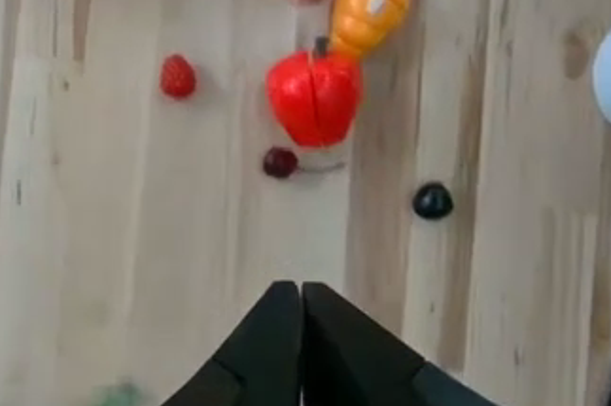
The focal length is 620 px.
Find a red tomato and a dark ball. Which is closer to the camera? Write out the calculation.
Red tomato: pixel (316, 95), depth ≈ 35.5 cm
Dark ball: pixel (434, 203), depth ≈ 39.1 cm
Depths: 35.5 < 39.1
Answer: red tomato
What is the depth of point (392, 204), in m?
0.41
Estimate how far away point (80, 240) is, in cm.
38.8
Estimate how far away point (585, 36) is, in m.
0.42
